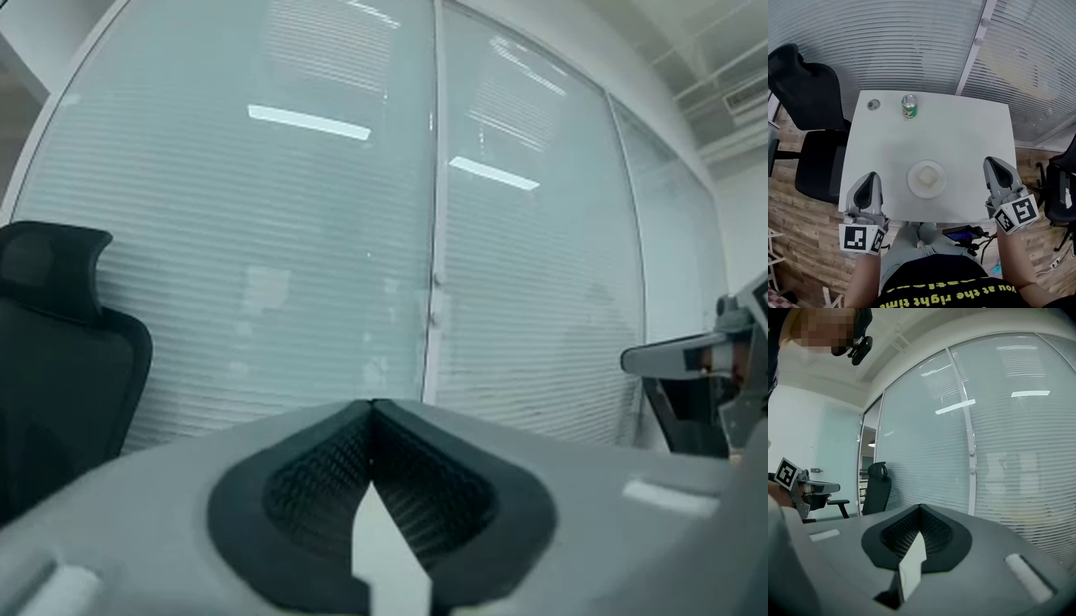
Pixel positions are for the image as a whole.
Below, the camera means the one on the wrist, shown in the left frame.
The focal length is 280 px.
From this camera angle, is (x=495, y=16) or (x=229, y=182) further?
(x=495, y=16)

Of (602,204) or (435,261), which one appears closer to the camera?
(435,261)

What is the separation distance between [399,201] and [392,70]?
0.439 m

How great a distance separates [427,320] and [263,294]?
380 mm

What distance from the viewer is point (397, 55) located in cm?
68.1

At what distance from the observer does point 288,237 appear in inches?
23.32

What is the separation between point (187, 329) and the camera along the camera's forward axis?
0.528 metres

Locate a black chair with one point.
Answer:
(37, 356)

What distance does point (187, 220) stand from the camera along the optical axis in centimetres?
52.2

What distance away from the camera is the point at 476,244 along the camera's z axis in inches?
28.93

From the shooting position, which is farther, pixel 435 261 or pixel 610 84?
pixel 610 84

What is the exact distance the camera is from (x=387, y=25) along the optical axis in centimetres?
67.5

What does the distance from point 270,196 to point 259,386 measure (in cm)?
41.5

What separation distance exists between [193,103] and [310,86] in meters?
0.307

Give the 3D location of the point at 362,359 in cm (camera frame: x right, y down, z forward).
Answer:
(-4.6, 11.8, 64.3)

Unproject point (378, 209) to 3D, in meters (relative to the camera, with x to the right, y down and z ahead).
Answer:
(-0.013, -0.238, 0.656)

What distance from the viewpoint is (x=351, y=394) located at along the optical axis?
2.083ft

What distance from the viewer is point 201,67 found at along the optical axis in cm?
50.4
